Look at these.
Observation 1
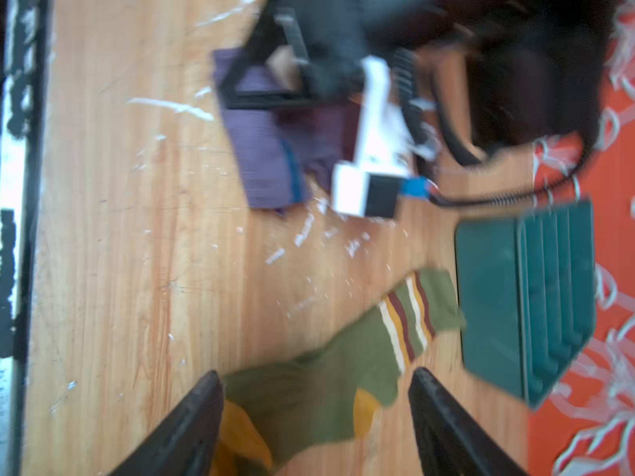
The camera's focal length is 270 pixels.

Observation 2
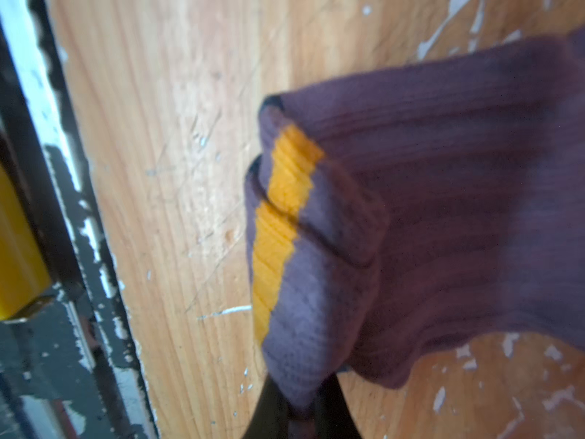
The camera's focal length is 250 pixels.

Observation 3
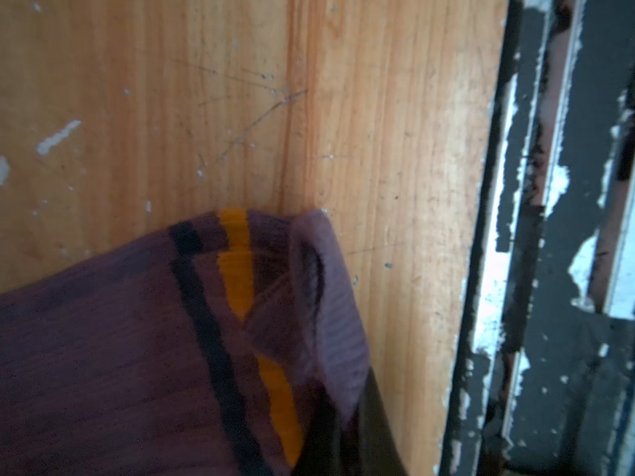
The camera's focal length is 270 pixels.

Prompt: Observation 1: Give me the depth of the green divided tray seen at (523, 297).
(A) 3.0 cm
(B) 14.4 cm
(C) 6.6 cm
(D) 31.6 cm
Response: D

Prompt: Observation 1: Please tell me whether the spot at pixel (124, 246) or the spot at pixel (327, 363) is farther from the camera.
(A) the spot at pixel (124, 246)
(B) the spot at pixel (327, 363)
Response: B

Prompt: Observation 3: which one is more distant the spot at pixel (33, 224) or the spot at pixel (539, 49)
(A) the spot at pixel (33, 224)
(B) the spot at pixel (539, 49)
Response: A

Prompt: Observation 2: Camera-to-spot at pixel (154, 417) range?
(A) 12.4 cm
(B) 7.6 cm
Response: A

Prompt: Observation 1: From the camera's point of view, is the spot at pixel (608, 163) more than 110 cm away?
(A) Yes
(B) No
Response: B

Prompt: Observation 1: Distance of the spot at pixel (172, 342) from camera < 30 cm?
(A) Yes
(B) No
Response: A

